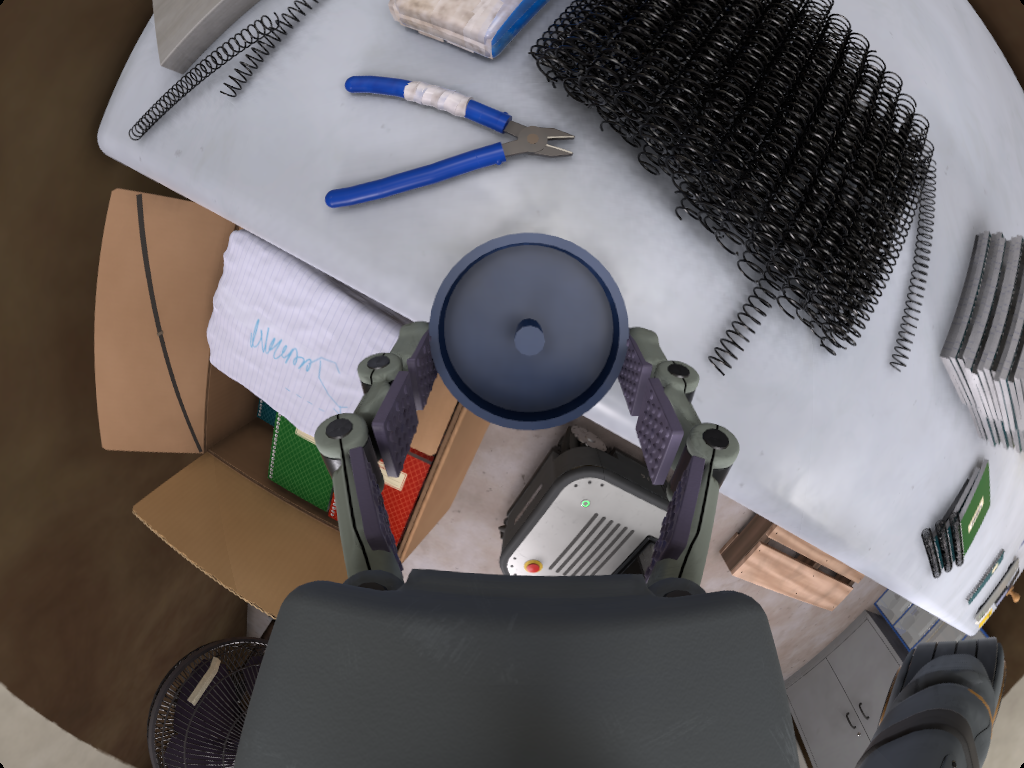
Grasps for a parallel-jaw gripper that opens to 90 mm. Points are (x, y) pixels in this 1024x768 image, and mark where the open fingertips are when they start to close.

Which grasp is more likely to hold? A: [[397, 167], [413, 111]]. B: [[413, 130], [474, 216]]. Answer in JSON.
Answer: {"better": "B", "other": "misses"}

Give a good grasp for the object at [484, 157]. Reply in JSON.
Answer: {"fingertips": [[429, 204], [465, 85]]}

